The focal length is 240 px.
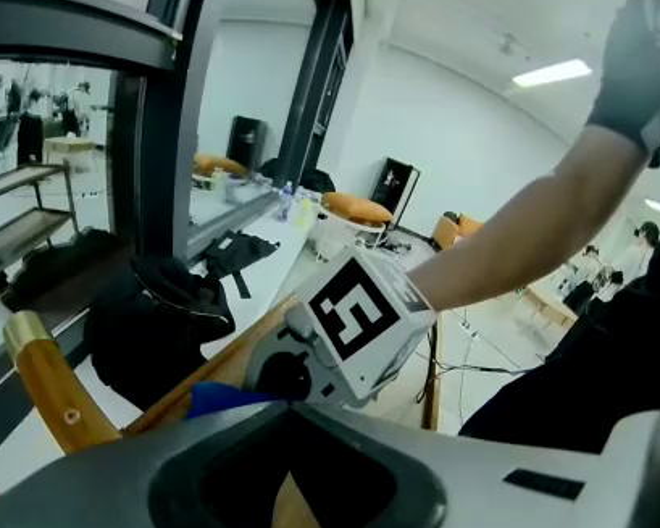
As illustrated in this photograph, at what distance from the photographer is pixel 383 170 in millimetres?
3589

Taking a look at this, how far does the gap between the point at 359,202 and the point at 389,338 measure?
1.942 meters

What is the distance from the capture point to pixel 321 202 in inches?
84.13

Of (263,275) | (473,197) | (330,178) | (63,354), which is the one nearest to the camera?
(63,354)

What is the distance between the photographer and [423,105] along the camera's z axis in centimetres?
324.9

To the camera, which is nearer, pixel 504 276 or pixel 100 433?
pixel 100 433

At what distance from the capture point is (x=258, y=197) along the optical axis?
67.52 inches

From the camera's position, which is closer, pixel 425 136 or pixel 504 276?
pixel 504 276

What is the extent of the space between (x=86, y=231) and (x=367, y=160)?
3.655m

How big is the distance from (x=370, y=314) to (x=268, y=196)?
184.6cm

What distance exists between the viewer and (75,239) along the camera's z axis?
471 millimetres

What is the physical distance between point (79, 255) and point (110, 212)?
164mm

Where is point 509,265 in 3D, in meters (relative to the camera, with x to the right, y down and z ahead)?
(0.152, -0.001, 0.191)

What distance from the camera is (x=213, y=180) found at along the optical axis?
1.504 m

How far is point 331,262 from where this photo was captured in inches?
6.74

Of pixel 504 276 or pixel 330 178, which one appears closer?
pixel 504 276

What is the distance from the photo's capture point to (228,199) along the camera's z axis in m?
1.535

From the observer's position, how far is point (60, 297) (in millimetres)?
403

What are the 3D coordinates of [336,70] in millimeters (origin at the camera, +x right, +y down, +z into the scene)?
(138, -2006, 2216)

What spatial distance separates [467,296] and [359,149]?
376.2 centimetres

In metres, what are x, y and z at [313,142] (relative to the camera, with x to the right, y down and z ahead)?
(-0.156, -1.429, 2.746)

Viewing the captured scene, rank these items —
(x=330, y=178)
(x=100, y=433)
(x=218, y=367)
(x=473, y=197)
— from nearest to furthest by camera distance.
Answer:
(x=100, y=433) < (x=218, y=367) < (x=330, y=178) < (x=473, y=197)

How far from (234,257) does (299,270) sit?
981mm
